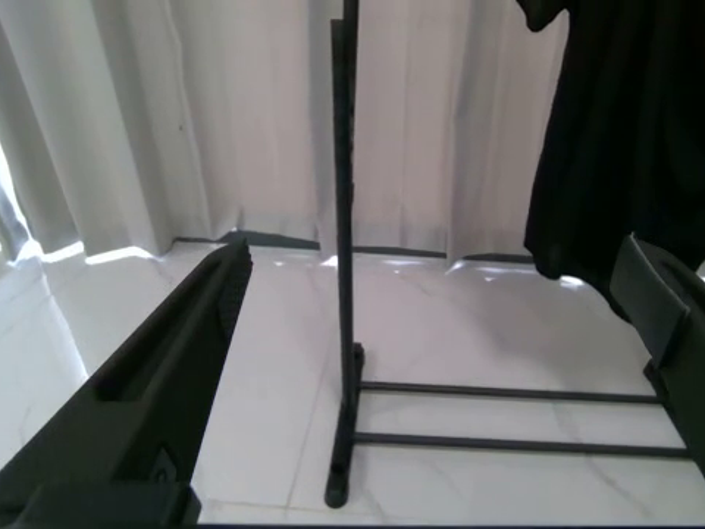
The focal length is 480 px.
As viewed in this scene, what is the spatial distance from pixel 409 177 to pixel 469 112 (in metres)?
0.267

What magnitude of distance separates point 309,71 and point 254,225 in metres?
0.546

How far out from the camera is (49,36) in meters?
1.294

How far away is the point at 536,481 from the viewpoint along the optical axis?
85.0 cm

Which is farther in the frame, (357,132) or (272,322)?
(357,132)

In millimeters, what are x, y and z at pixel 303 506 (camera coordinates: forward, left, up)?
(816, 81, -411)

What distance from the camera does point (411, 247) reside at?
61.61 inches

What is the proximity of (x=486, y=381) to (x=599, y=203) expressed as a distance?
0.505m

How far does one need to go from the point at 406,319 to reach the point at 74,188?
3.420 feet

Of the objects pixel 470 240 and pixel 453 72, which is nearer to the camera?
pixel 453 72

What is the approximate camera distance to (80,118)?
1.391 metres

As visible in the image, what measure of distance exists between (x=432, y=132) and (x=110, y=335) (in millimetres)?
1020

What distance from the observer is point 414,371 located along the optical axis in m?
1.111

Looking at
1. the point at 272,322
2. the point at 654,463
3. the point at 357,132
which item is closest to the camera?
the point at 654,463

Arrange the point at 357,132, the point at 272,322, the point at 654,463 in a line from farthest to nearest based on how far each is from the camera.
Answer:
1. the point at 357,132
2. the point at 272,322
3. the point at 654,463

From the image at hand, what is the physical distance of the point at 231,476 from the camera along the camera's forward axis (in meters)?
0.866

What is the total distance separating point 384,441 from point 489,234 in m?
0.851

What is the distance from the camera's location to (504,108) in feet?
4.479

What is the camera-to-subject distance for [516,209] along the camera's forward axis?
1498mm

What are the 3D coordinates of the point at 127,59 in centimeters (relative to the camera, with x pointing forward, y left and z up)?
(134.7, 60.6, 55.5)

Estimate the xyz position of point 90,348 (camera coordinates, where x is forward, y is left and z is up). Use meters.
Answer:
(1.173, 0.611, -0.199)

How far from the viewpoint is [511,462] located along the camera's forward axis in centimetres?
88.5

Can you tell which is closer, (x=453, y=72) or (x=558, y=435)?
(x=558, y=435)
